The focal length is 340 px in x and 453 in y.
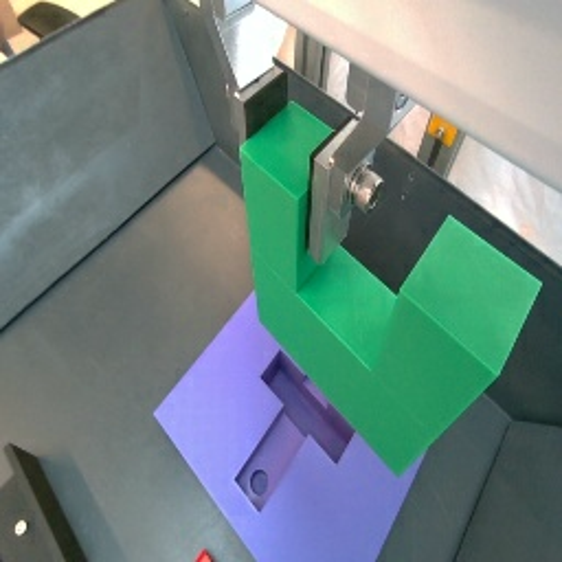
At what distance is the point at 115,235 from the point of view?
52.6 cm

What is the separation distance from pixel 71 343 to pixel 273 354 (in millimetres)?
275

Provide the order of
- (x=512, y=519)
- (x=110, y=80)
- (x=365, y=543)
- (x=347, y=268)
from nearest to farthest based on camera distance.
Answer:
(x=347, y=268)
(x=365, y=543)
(x=512, y=519)
(x=110, y=80)

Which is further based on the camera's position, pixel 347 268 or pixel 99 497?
pixel 99 497

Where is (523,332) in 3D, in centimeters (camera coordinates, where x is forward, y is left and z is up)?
(35.5, -26.0, -4.1)

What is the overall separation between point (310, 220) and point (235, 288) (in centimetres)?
36.4

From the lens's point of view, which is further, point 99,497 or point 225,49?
point 99,497

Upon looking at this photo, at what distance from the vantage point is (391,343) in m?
0.124

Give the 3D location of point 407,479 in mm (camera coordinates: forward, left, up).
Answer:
(334, -130, -147)

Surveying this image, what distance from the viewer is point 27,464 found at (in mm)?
361

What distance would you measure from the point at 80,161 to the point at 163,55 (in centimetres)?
18.7

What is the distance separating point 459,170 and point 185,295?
0.423 m

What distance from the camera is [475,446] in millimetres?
402

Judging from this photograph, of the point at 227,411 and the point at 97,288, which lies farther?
the point at 97,288

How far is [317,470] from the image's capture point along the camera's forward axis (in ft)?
1.110

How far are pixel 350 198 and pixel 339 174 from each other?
0.012 m

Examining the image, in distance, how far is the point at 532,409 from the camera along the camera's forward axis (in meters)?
0.387

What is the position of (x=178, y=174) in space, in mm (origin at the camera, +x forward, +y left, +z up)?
(584, 164, 136)

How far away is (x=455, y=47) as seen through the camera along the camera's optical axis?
0.197ft

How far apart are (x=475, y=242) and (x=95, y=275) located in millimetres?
505

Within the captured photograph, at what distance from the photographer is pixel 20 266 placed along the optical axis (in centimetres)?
46.4

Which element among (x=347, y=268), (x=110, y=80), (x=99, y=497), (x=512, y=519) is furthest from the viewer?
(x=110, y=80)

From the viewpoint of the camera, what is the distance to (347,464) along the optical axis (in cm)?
34.1
